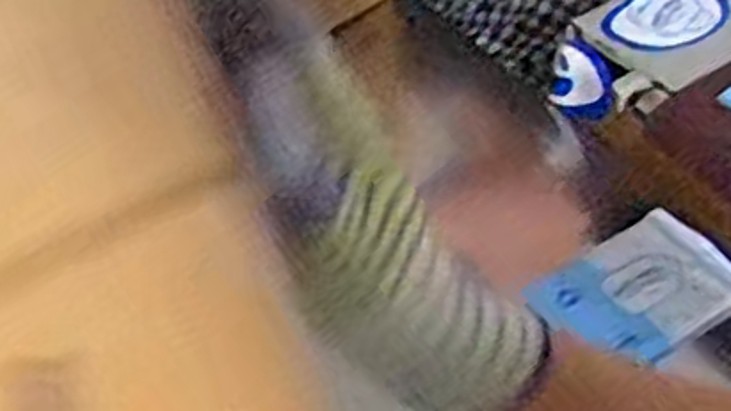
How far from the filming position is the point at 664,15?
83.7 cm

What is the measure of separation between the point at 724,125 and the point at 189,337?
0.591m

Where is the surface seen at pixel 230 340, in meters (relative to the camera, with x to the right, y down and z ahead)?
(-0.025, 0.025, 0.205)

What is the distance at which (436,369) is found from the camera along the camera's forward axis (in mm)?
353

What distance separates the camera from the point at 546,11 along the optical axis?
103.5 centimetres

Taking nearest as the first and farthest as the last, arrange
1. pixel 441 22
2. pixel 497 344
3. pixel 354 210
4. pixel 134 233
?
pixel 134 233 < pixel 354 210 < pixel 497 344 < pixel 441 22

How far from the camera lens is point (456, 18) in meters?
1.088

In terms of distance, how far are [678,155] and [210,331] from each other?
64.1 cm

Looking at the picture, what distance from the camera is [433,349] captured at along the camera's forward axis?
0.348 m

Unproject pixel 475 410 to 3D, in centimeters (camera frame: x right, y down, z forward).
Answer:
(3.6, 6.7, 36.1)

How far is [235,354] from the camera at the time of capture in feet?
0.666

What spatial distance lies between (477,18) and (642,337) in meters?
0.462

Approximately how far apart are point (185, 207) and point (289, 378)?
0.044 meters

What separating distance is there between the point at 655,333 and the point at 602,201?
245mm

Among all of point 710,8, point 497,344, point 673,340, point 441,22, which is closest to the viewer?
point 497,344

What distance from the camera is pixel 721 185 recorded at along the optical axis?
78.5cm

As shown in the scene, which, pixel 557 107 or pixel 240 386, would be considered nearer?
pixel 240 386

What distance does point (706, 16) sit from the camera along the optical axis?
841 millimetres

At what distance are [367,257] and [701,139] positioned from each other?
0.501 m

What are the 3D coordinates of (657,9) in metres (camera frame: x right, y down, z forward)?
(0.225, -0.151, 0.849)

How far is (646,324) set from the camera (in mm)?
700

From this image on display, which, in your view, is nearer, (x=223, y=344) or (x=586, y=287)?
(x=223, y=344)
